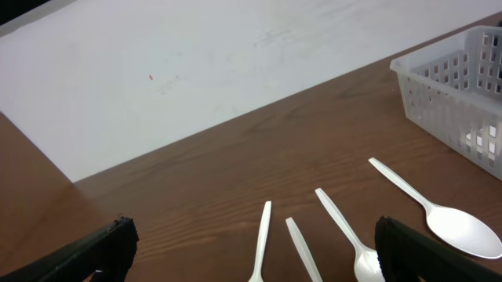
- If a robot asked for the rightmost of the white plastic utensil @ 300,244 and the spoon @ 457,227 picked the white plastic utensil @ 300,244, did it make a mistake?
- Yes.
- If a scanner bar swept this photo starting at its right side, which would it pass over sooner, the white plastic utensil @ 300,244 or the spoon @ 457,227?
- The spoon.
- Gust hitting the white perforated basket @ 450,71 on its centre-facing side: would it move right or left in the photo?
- Right.
